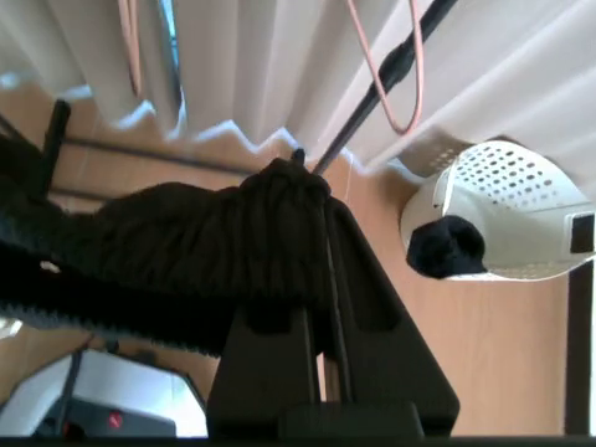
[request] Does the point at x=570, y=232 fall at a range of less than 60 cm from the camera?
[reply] nope
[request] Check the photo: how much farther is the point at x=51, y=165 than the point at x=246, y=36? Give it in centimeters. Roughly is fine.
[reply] How much farther the point at x=51, y=165 is than the point at x=246, y=36 from the camera: 33 cm.
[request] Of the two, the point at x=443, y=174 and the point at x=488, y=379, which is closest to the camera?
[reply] Comparing how far the point at x=443, y=174 and the point at x=488, y=379 are from the camera, the nearer is the point at x=443, y=174.
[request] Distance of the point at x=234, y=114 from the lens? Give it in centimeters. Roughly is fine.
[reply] The camera is separated from the point at x=234, y=114 by 123 cm.
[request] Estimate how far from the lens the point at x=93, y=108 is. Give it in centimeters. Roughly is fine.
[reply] The point at x=93, y=108 sits 126 cm from the camera.
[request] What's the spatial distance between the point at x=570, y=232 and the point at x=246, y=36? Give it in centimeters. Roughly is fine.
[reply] distance from the point at x=570, y=232 to the point at x=246, y=36 is roughly 100 cm
